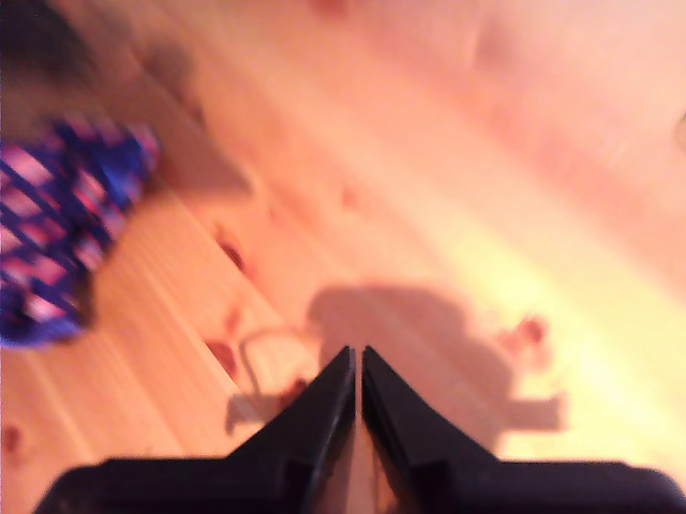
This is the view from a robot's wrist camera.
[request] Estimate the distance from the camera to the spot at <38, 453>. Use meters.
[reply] 0.297
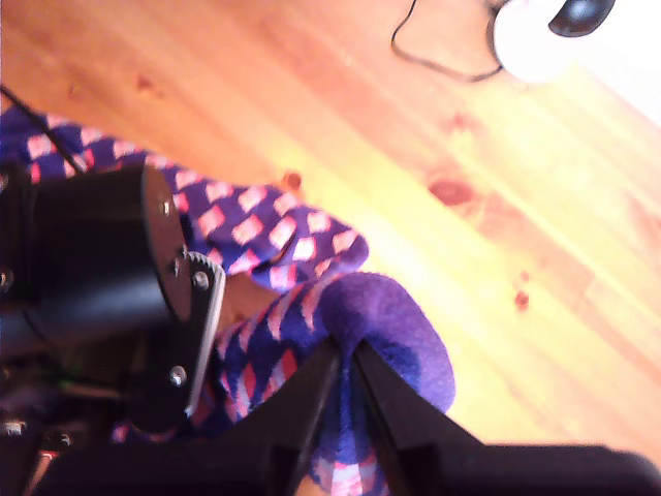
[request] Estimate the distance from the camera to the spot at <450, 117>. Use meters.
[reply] 0.441
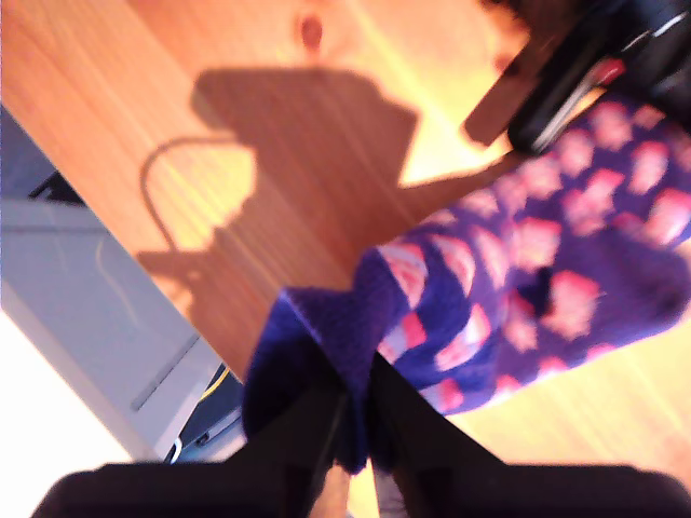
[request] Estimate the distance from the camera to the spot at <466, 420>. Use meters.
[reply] 0.280
